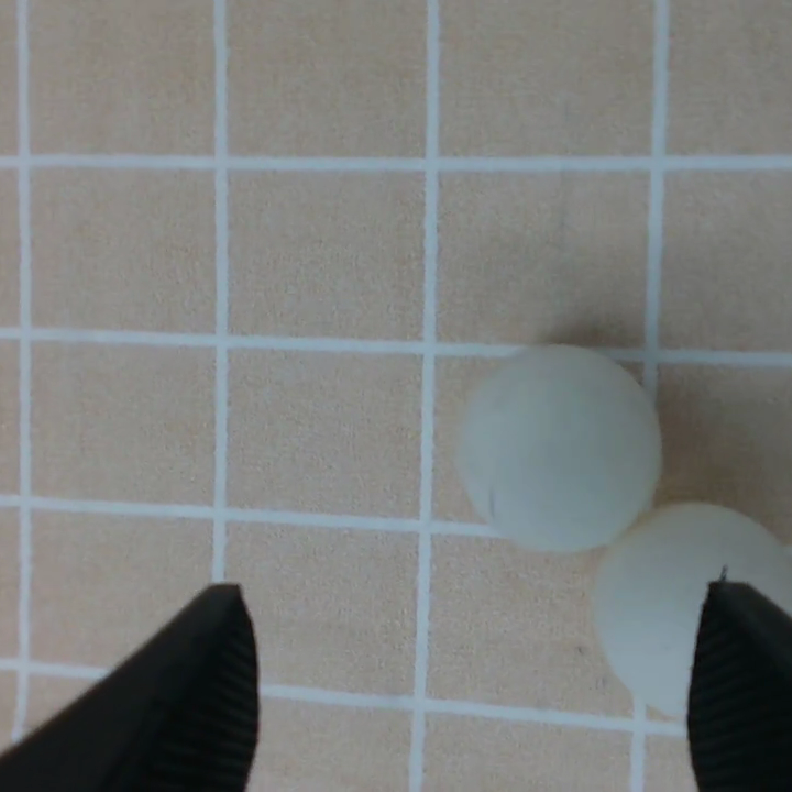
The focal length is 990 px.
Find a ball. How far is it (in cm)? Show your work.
Position in the image: (562, 438)
Endpoints: (487, 523), (633, 377)
Size in the image = sqrt((633 - 487)**2 + (523 - 377)**2) = 206 px
Real size ~ 3.8 cm
Distance = focal length * real size / size in the image = 990 * 3.8 / 206 = 18.3 cm
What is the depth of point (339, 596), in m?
0.221
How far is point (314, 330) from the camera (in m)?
0.218
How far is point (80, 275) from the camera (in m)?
0.227
